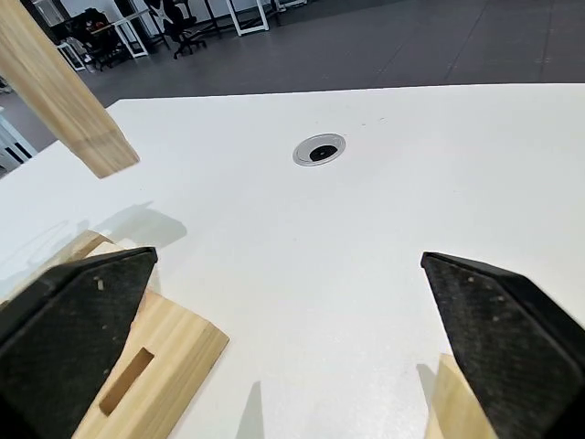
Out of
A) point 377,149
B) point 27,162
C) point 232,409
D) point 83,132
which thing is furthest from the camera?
point 27,162

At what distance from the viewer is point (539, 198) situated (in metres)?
0.193

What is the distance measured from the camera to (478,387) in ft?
0.232

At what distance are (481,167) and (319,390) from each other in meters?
0.212

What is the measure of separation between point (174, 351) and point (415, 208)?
19.8cm

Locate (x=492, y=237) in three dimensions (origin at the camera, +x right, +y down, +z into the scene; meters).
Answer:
(0.133, 0.000, 0.184)

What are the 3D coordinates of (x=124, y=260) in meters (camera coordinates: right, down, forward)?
(-0.049, 0.007, 0.082)

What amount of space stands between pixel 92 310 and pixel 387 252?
17.7 centimetres

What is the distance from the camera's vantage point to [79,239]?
288 millimetres

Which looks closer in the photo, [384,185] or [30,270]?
[384,185]

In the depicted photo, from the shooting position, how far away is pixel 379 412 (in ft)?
0.454

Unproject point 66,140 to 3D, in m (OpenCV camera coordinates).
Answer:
(-0.165, -0.071, 0.203)

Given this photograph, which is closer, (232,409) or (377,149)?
(232,409)

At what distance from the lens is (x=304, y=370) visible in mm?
162

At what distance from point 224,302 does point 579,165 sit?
0.282 metres

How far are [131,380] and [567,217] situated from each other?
29.0 centimetres

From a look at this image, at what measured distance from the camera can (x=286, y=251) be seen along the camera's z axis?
0.748 ft

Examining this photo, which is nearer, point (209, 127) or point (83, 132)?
point (83, 132)

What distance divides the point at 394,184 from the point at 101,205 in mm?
373

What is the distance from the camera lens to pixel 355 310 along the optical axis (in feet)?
0.582

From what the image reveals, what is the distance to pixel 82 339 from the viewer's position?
0.213 ft

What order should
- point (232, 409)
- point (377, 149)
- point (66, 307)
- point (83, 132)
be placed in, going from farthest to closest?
point (377, 149), point (83, 132), point (232, 409), point (66, 307)

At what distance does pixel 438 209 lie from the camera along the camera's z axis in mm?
212
